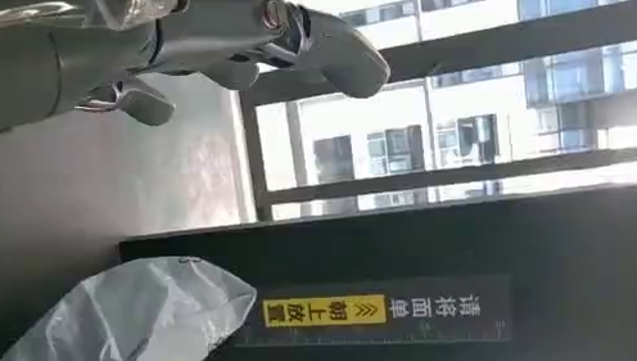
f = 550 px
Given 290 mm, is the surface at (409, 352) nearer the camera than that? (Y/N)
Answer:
N
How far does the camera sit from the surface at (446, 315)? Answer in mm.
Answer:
around 390 mm
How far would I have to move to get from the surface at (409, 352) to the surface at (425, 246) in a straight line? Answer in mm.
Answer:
around 78 mm
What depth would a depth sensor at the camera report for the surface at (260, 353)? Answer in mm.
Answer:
around 422 mm
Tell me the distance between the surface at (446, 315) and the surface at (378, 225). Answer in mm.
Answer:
around 78 mm
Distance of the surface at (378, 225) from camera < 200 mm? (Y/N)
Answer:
N
